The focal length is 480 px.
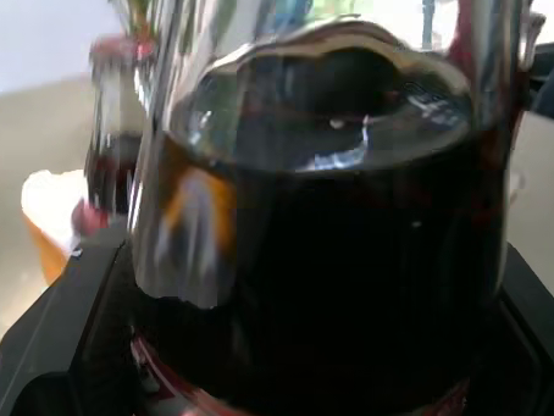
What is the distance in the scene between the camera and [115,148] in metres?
0.217

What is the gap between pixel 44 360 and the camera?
57 millimetres

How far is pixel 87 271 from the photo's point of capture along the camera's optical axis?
71mm

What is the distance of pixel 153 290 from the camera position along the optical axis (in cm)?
6.4

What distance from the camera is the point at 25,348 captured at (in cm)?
5.9

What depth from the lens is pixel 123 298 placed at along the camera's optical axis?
67mm

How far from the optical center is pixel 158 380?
65 millimetres

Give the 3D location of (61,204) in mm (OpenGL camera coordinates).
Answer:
(-111, 2, -240)

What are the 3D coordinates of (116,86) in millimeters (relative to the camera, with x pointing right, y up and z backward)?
(-70, 53, -202)

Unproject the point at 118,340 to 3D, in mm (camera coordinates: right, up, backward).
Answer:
(-22, -18, -65)

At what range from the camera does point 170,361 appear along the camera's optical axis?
0.063 m

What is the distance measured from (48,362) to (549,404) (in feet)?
0.202

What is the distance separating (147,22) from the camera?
1.672ft
